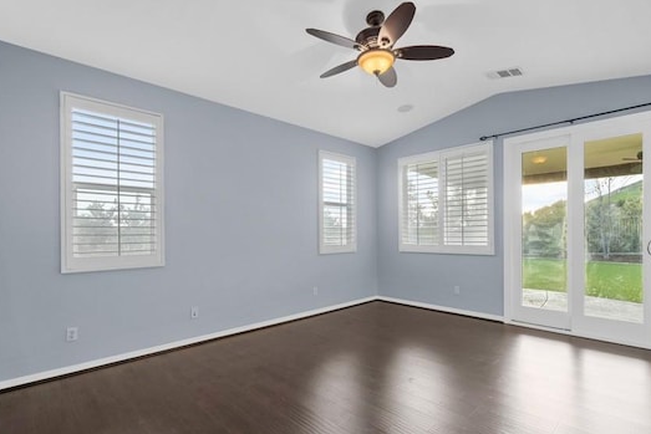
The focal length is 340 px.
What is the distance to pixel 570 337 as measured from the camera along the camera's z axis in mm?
3659

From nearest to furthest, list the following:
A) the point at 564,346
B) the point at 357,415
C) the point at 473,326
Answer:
the point at 357,415, the point at 564,346, the point at 473,326

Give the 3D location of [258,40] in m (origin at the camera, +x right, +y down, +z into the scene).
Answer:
(-0.58, -1.57, 3.14)

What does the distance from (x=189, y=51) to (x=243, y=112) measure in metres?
1.25

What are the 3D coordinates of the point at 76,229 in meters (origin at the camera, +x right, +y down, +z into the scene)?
(-2.26, 0.13, 3.25)

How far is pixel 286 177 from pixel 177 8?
2.47 m

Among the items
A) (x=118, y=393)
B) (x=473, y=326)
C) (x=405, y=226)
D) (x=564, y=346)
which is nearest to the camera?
(x=118, y=393)

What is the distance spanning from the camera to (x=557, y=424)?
1997mm

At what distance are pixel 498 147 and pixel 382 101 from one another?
173cm

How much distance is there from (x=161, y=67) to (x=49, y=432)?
3.11 meters

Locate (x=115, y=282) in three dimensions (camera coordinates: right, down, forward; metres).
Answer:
(-2.04, 0.66, 3.42)

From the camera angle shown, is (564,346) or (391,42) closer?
(391,42)

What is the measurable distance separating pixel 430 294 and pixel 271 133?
3.45m

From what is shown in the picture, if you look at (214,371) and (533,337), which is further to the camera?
(533,337)

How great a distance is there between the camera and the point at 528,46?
3.17 metres

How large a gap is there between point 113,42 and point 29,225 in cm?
171

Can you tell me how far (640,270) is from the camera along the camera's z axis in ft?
10.9

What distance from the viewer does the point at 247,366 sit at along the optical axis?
321 centimetres

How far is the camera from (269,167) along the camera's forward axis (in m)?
4.72

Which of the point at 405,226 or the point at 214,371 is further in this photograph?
the point at 405,226

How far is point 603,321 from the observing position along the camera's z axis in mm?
3533

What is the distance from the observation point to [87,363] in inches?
127

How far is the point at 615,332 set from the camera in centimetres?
344
